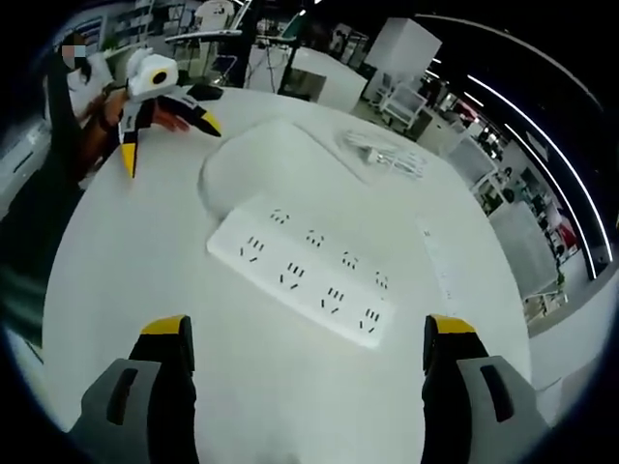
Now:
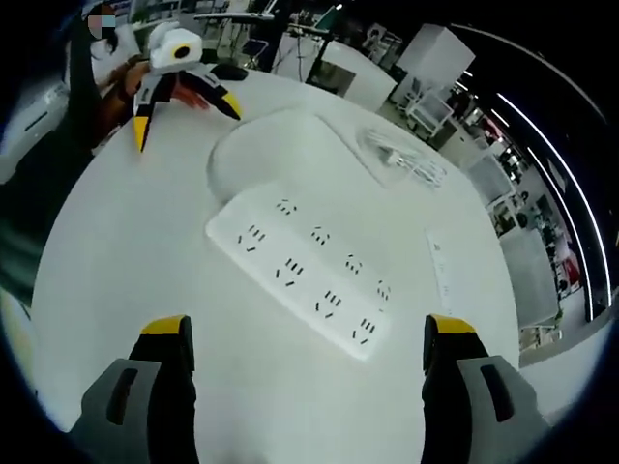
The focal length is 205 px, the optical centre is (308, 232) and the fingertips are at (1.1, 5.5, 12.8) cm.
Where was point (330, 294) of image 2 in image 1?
[332, 290]
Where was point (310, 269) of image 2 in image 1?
[311, 270]
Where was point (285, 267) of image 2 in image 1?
[288, 271]
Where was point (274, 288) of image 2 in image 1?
[279, 292]
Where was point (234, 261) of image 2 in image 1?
[239, 272]
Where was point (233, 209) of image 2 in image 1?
[230, 224]
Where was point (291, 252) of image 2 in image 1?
[291, 257]
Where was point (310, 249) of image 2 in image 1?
[308, 252]
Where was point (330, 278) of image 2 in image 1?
[330, 276]
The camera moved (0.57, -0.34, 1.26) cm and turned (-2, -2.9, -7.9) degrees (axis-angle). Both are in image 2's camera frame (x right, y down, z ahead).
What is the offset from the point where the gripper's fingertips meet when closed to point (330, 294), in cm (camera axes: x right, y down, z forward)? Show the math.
Match in image 1: (332, 290)
Lens distortion: small
Without the rotation = (332, 290) rotated by (2, 2.9, 7.9) degrees = (335, 286)
Shift in y = 286 - 294 = -8 px, too small to triangulate
Estimated depth: about 18.2 cm
Right of the camera: about 2.0 cm
Down from the camera: about 5.7 cm
Offset = (right, down, depth) - fingertips = (2.0, 5.7, 18.2) - (1.1, 5.5, 12.8) = (0.9, 0.2, 5.4) cm
Between the fingers? no
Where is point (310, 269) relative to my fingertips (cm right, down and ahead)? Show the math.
Match in image 1: (311, 270)
Lens distortion: small
Without the rotation = (311, 270) rotated by (2, 2.9, 7.9) degrees = (317, 263)
Shift in x = 317 - 310 = 7 px, too small to triangulate
Estimated depth: about 18.7 cm
Right of the camera = (x - centre x) * depth / focal length = (310 - 308) * 18.7 / 205 = 0.2 cm
Down from the camera = (y - centre y) * depth / focal length = (269 - 232) * 18.7 / 205 = 3.4 cm
Offset = (right, down, depth) - fingertips = (0.2, 3.4, 18.7) - (1.1, 5.5, 12.8) = (-0.9, -2.1, 5.9) cm
Between the fingers? no
